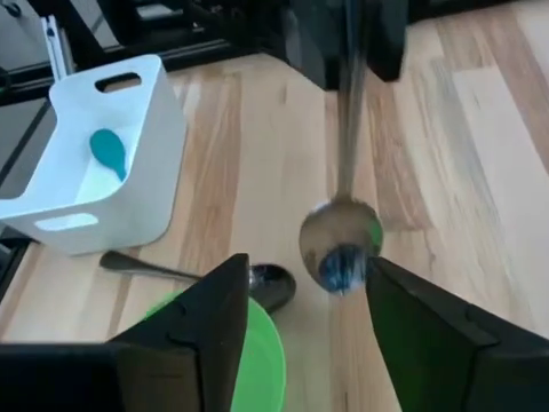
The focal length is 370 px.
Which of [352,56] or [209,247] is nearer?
[352,56]

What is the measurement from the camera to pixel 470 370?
0.06 metres

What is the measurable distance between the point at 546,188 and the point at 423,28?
25.4cm

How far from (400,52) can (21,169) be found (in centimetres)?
226.9

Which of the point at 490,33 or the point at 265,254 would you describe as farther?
the point at 490,33

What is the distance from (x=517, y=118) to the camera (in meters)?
0.33

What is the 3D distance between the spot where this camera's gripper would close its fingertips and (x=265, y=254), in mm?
212

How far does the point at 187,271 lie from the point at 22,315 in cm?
16.9

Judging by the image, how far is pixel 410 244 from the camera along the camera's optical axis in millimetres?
291

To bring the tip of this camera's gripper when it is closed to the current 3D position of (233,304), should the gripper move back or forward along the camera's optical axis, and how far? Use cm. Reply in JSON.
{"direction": "back", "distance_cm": 2.7}

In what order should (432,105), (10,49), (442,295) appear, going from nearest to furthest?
(442,295) < (432,105) < (10,49)

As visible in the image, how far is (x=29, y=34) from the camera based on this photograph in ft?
8.95

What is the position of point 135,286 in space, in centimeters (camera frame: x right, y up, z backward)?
(-12.5, -7.3, -33.4)

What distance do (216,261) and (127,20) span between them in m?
0.21

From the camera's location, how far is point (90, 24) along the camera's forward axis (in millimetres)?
503

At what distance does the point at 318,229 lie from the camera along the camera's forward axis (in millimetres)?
154

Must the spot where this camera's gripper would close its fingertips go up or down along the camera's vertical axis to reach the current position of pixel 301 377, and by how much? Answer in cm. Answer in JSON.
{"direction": "down", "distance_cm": 9.9}

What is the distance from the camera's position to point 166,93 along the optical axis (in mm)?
394

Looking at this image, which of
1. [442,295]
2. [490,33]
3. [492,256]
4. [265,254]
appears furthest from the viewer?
[490,33]

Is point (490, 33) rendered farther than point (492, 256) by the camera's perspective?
Yes

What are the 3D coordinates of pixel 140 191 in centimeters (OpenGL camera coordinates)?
(-11.4, 1.2, -31.6)

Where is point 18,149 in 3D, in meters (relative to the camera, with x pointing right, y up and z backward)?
(-1.411, 0.313, -2.037)

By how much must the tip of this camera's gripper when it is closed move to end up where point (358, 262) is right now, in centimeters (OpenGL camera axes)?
(2.3, -0.4, -3.9)

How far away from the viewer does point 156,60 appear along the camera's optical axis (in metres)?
0.40

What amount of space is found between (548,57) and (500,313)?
27.5 cm

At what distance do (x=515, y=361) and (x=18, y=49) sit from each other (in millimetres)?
3358

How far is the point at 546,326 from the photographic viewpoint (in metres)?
0.23
